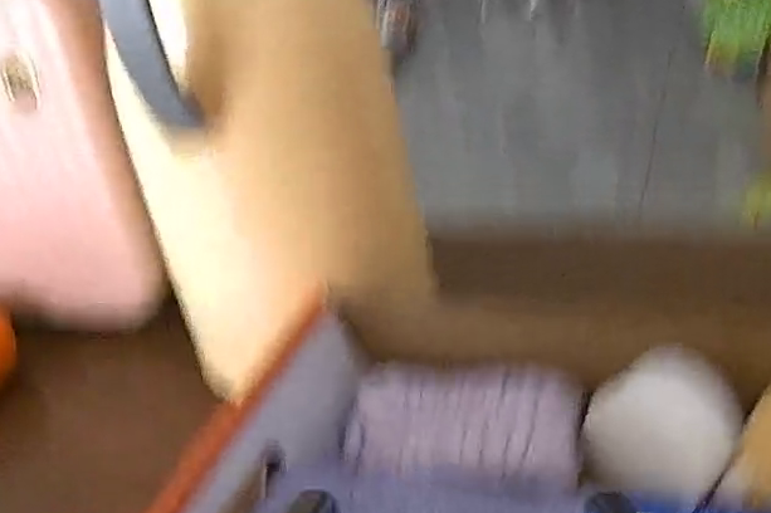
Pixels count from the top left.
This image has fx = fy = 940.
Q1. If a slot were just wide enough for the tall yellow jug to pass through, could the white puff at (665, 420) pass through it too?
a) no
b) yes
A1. b)

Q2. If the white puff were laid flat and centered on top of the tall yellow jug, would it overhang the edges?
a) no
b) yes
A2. a)

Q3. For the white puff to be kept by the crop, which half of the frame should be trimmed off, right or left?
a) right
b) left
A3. b)

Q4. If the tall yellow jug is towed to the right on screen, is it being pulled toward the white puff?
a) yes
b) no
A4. a)

